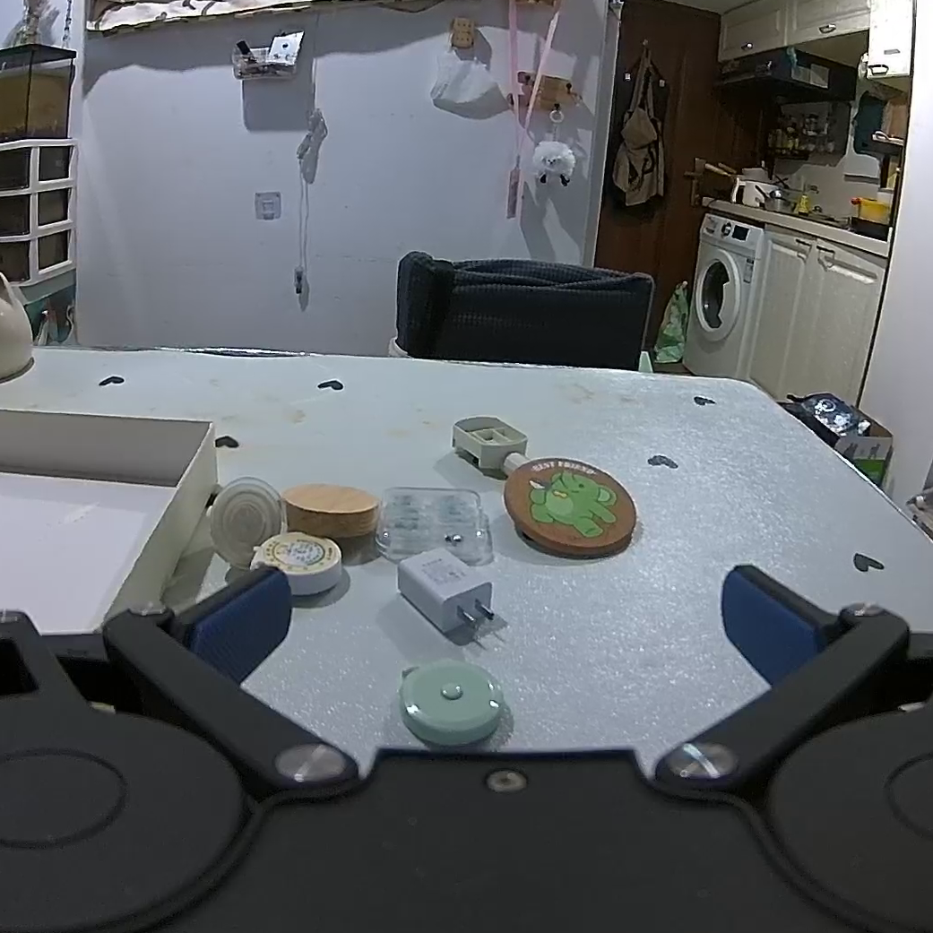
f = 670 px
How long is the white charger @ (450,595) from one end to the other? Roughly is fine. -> I make the white charger @ (450,595) about 6 centimeters.
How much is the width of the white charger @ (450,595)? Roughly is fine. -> Approximately 4 centimeters.
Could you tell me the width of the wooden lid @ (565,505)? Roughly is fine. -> My estimate is 10 centimeters.
